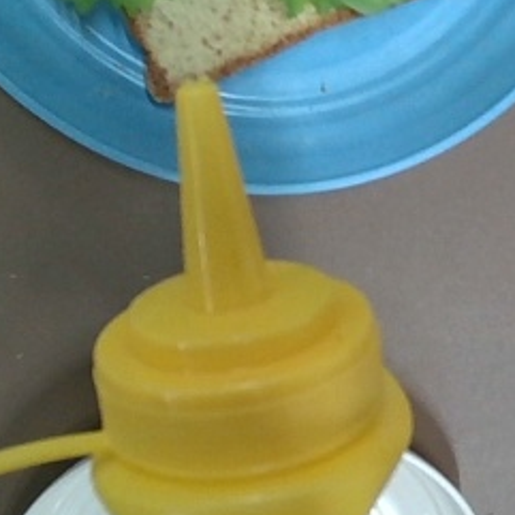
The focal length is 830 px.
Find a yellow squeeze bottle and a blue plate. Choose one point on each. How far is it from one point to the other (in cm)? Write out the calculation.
Yellow squeeze bottle: at (255, 415), depth ≈ 11.2 cm
Blue plate: at (394, 86), depth ≈ 25.0 cm
Offset in the image plane ≈ 8.5 cm
Depth offset = 25.0 − 11.2 = 13.8 cm
Straight-line distance = √(offset in the image plane² + depth offset²) = √(8.5² + 13.8²) = 16.2 cm
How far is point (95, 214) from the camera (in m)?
0.277
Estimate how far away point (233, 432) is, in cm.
11.3
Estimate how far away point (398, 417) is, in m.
0.126
